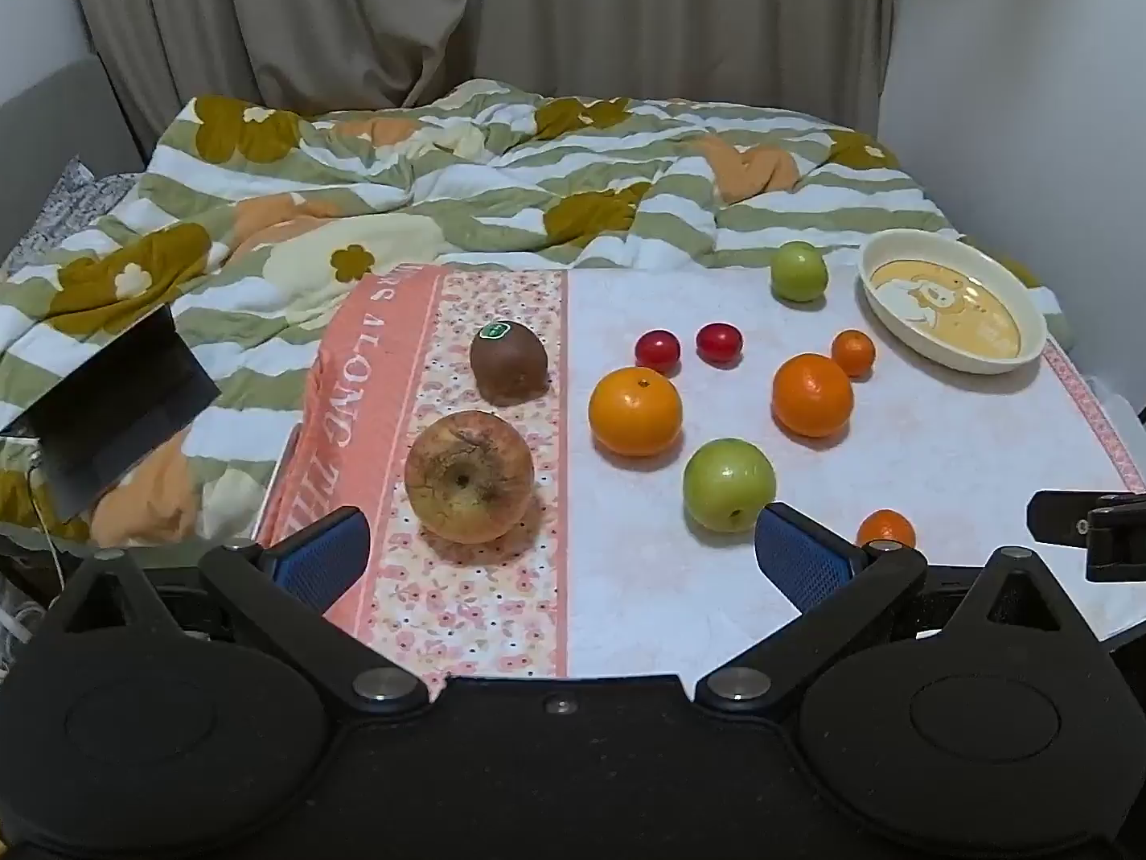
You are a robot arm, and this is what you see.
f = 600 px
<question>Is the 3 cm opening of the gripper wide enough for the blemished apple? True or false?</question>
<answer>False</answer>
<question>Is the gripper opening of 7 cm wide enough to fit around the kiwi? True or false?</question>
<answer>True</answer>
